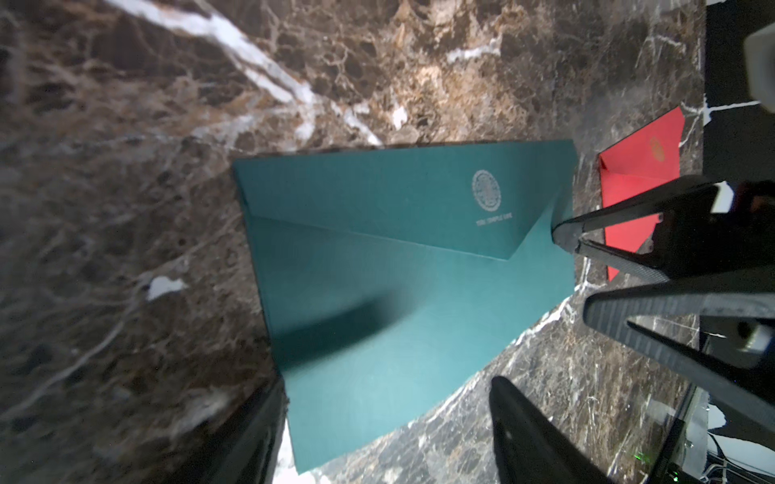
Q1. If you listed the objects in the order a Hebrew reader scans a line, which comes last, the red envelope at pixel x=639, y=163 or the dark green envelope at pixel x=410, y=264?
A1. the dark green envelope

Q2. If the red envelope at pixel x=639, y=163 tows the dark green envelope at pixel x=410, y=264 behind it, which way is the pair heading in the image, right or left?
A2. right

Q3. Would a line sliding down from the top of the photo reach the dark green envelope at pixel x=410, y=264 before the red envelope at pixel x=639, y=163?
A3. no

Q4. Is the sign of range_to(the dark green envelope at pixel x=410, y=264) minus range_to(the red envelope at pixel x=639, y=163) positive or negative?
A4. negative

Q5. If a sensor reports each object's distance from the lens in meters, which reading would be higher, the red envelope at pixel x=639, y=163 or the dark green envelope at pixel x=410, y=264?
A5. the red envelope

